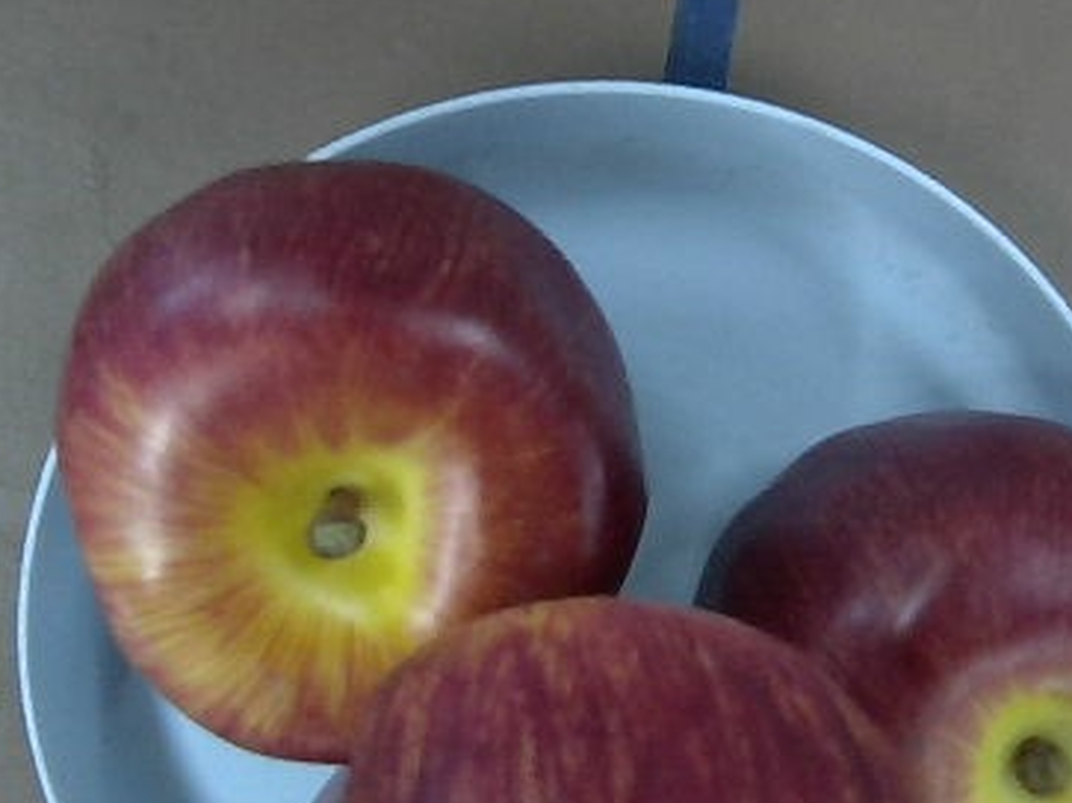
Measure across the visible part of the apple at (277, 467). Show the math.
Real span ≈ 6.9 cm
Edge pixels: (91, 582), (580, 283)
Apparent span = √((580 - 91)² + (582 - 283)²) = 573 px
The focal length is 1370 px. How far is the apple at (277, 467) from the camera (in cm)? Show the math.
Depth = focal length · real span / apparent span = 1370 · 6.9 / 573 = 16.5 cm
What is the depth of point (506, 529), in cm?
16.2
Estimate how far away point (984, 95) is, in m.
0.221
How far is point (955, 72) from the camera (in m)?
0.220
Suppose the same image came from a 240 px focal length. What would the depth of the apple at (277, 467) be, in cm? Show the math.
Depth = focal length · real span / apparent span = 240 · 6.9 / 573 = 2.9 cm
